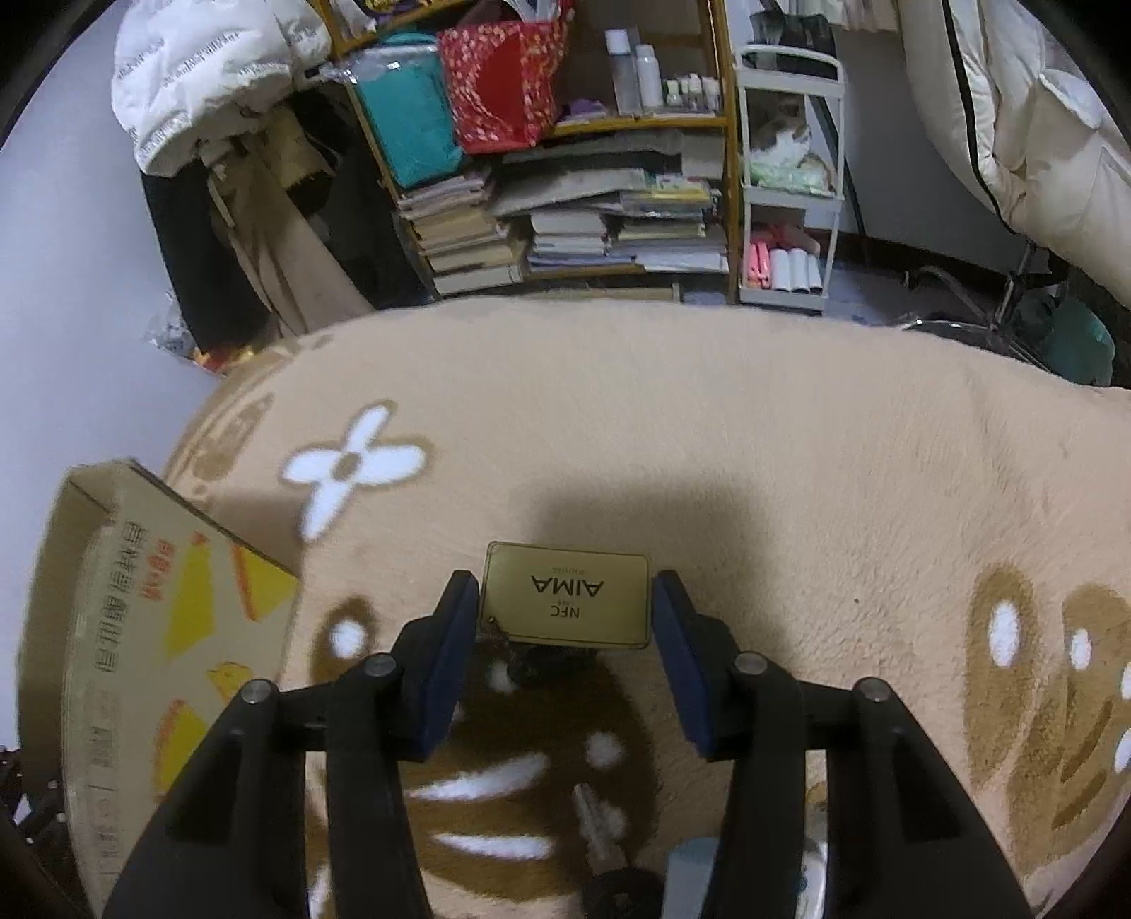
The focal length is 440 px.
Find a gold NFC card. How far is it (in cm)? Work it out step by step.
Pixel: (566, 616)
Endpoints: (562, 647), (571, 550)
Size in the image = √((571 − 562)² + (647 − 550)²) = 97 px
True size ≈ 2.7 cm
Depth = focal length × true size / size in the image = 440 × 2.7 / 97 = 12.2 cm
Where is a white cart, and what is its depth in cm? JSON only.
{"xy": [789, 177], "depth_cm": 56.8}
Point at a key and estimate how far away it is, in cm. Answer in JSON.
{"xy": [601, 828], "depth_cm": 11.1}
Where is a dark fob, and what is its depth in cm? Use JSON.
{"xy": [531, 658], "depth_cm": 14.9}
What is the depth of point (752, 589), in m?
0.15
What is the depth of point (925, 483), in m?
0.15
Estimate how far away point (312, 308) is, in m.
0.84
